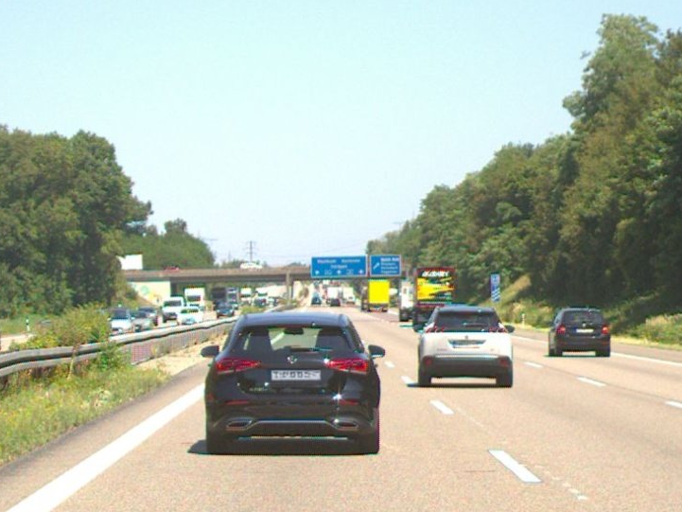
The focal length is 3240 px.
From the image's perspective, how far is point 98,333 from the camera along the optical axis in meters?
60.2

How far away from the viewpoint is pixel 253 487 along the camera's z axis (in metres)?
26.4

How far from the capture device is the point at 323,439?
31052 mm

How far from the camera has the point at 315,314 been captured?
31.4 metres
